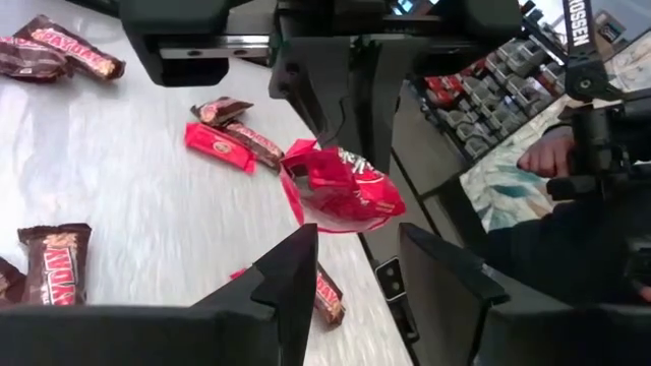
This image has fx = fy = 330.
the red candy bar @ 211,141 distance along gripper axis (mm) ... 286
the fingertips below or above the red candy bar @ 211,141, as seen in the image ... below
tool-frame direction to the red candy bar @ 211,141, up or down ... down
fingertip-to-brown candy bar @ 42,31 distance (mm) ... 431
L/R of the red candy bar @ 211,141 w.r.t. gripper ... left
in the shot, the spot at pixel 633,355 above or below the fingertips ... below
